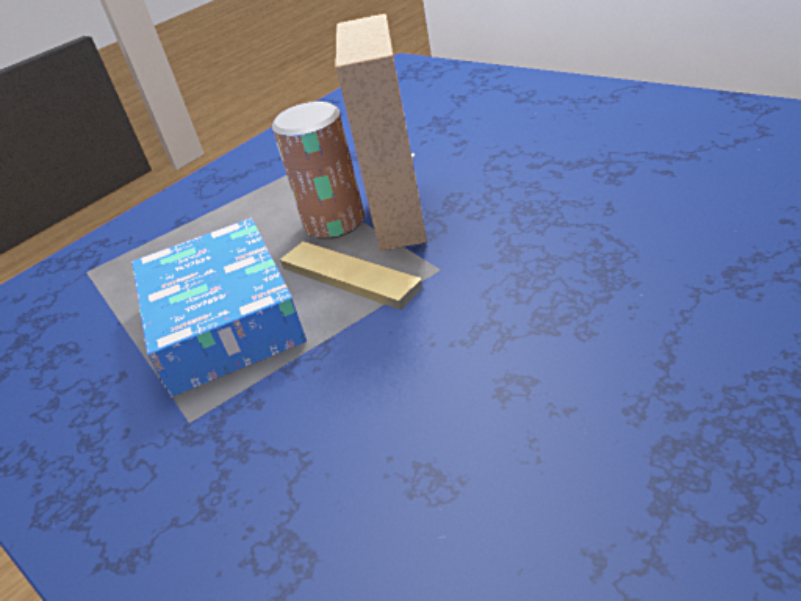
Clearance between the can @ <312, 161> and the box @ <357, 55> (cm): 1.2
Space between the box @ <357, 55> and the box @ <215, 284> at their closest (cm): 10.1
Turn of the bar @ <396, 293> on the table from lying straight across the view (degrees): 37
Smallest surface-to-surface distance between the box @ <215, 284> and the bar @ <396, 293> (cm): 1.0
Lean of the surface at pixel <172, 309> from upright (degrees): 90
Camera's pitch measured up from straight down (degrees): 52
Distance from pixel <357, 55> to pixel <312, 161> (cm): 11.6
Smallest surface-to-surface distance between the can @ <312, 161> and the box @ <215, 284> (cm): 4.9
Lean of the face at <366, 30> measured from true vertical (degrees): 90
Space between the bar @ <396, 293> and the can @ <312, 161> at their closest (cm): 1.9
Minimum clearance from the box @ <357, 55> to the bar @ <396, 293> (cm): 2.9
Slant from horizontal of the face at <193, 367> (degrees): 90
